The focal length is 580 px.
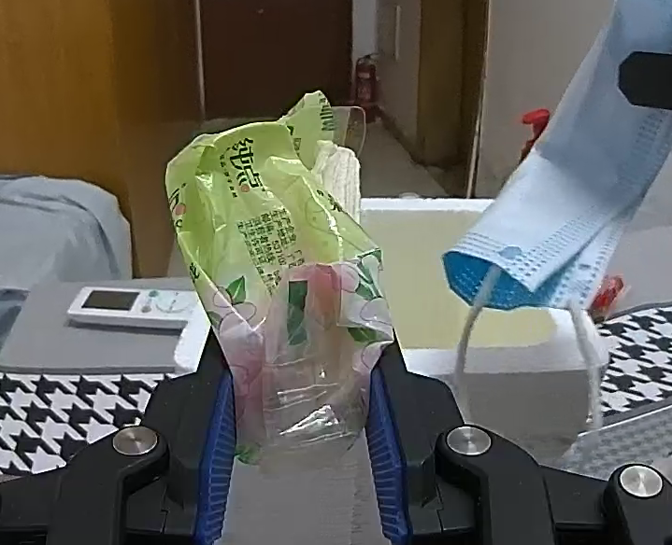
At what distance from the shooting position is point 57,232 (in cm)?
116.0

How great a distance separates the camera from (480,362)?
8.72 inches

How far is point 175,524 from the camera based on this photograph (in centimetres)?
7.1

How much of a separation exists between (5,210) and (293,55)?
286.0cm

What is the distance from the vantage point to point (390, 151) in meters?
3.228

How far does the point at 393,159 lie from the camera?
3.126m

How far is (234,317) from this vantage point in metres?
0.104

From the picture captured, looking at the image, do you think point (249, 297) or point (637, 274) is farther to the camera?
point (637, 274)

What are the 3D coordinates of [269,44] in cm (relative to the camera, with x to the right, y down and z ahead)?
(-44.0, -152.8, 363.4)

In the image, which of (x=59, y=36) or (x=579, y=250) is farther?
(x=59, y=36)

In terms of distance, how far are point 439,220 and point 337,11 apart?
12.021ft

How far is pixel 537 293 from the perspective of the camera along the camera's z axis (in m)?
0.168

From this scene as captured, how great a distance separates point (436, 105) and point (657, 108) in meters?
2.873

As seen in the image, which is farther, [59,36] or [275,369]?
[59,36]

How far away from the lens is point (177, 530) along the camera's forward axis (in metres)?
0.070

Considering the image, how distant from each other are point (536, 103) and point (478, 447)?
1886 mm

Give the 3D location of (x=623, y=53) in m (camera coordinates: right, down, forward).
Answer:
(0.103, -0.072, 0.173)
